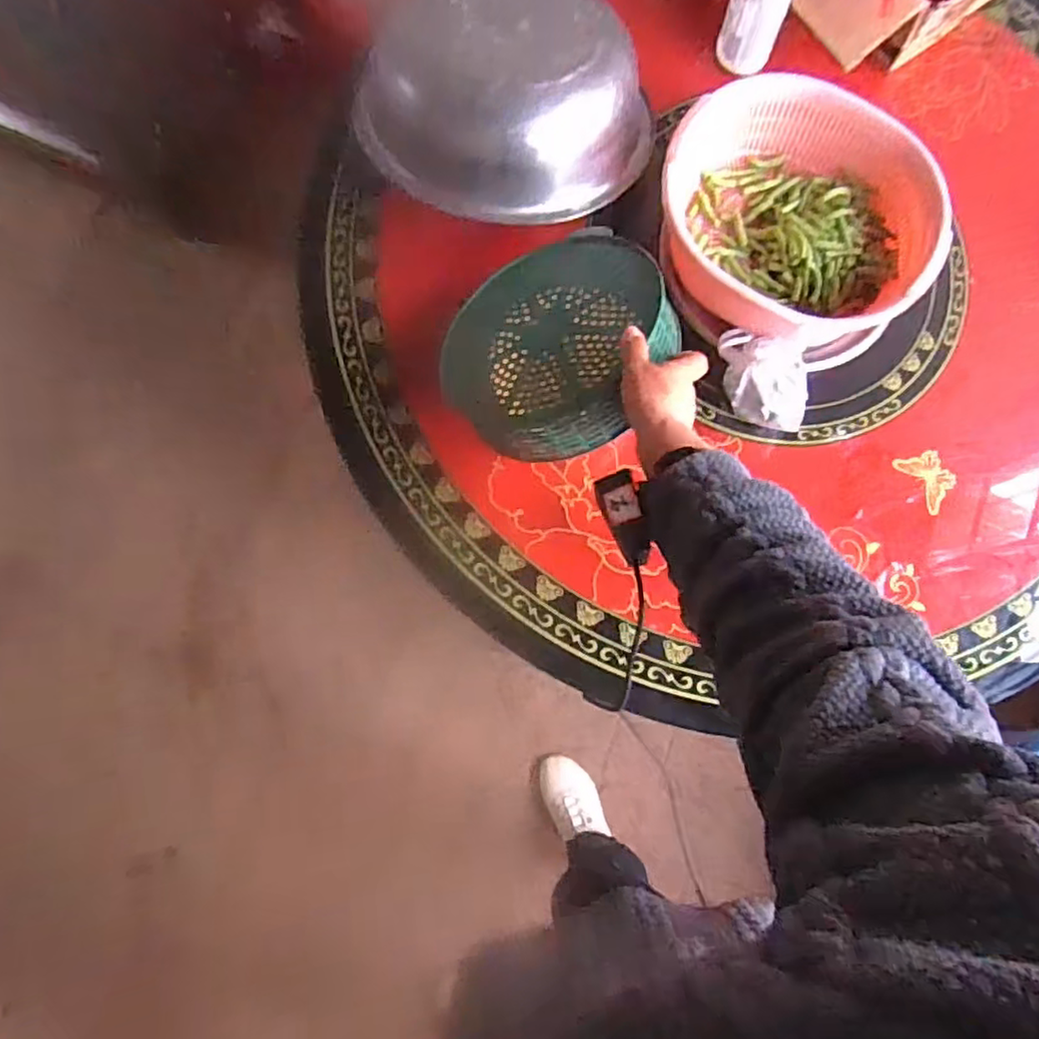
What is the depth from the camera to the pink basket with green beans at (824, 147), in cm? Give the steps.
Edge pixels: (661, 207), (952, 209)
Physical size across the line of sight ≈ 33.2 cm
Size in the image = √((952 − 661)² + (209 − 207)²) = 291 px
Focal length ≈ 670 px
Depth = focal length × physical size / size in the image = 670 × 33.2 / 291 = 76.4 cm
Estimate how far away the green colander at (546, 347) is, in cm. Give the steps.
Edge pixels: (440, 347), (682, 347)
Physical size across the line of sight ≈ 25.0 cm
Size in the image = 682 − 440 = 242 px
Depth = focal length × physical size / size in the image = 670 × 25.0 / 242 = 69.2 cm
